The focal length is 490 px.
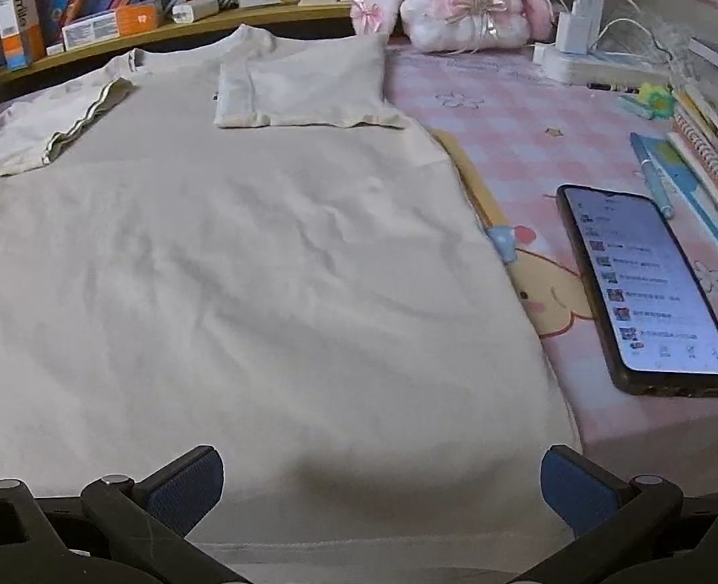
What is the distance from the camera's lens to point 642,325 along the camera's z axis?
212mm

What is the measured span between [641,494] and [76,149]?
18.28 inches

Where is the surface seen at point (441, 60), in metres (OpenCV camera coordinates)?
(0.092, -0.266, 0.520)

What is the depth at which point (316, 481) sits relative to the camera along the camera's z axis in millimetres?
169

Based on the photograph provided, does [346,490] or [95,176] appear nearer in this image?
[346,490]

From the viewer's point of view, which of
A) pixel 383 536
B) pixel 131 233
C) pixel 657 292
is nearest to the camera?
pixel 383 536

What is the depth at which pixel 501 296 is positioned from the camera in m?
0.233

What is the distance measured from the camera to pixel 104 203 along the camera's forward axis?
0.308 m

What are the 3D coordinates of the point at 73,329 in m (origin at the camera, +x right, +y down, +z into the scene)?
(-0.146, 0.016, 0.224)

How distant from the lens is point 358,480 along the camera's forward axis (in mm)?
170

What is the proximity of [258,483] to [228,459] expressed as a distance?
1.5 cm

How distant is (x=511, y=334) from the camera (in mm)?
215

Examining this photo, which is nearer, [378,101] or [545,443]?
[545,443]

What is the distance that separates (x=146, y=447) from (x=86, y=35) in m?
0.660

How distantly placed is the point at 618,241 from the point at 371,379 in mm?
169

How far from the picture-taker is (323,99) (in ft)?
1.345

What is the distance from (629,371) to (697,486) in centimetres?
7.2

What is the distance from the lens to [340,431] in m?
0.182

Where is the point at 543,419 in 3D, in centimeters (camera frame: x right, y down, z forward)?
(7.3, 5.0, 18.3)

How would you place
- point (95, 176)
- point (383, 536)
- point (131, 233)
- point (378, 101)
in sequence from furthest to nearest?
point (378, 101), point (95, 176), point (131, 233), point (383, 536)

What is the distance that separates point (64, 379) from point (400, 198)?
21.0 cm

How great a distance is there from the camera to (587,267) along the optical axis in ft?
0.797
